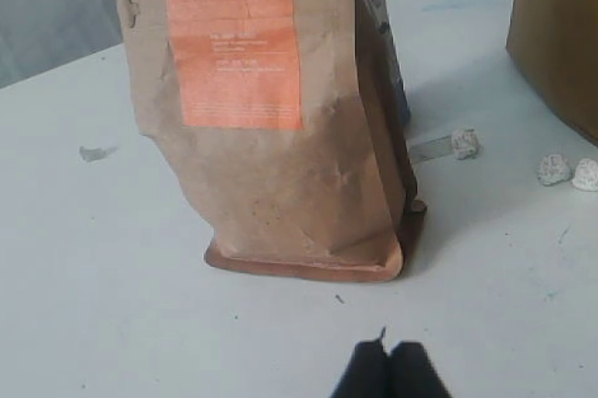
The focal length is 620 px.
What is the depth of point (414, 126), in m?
0.439
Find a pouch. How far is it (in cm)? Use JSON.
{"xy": [270, 109], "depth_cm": 27.3}
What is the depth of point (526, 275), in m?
0.313
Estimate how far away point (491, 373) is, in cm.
27.3
